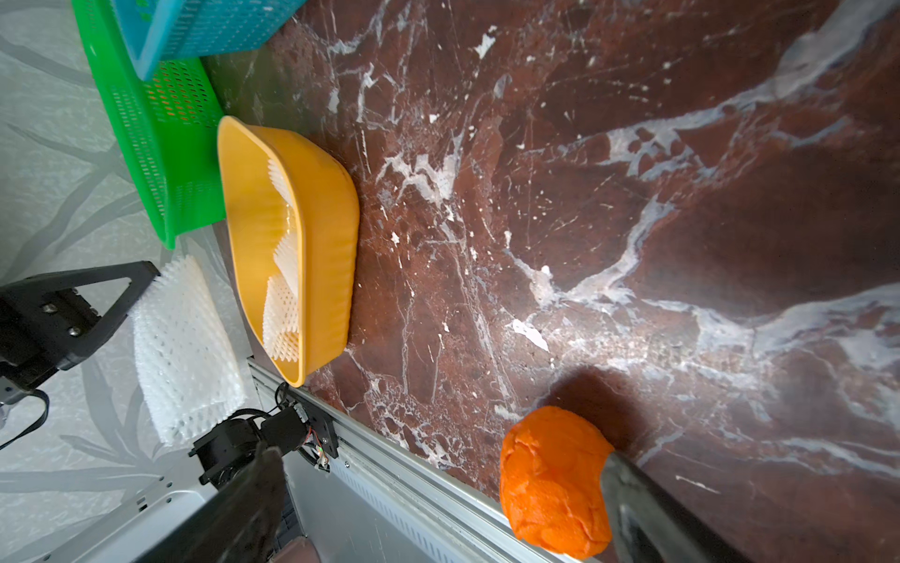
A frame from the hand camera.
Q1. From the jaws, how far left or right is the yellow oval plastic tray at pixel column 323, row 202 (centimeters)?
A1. 9.4 centimeters left, more or less.

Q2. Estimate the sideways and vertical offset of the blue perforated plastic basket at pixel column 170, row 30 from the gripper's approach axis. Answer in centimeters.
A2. It's 18.1 centimeters left and 13.4 centimeters up.

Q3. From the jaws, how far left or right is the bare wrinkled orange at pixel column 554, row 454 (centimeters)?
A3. 5.7 centimeters right, more or less.

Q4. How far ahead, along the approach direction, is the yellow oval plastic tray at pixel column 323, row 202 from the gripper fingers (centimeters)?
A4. Roughly 18.8 centimeters ahead of the tips.

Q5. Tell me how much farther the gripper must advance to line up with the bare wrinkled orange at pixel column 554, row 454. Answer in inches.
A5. Estimated 1.8 inches.

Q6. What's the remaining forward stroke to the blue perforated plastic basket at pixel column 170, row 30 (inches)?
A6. Roughly 7.6 inches.

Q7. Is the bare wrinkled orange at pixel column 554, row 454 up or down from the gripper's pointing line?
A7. Move the gripper down.

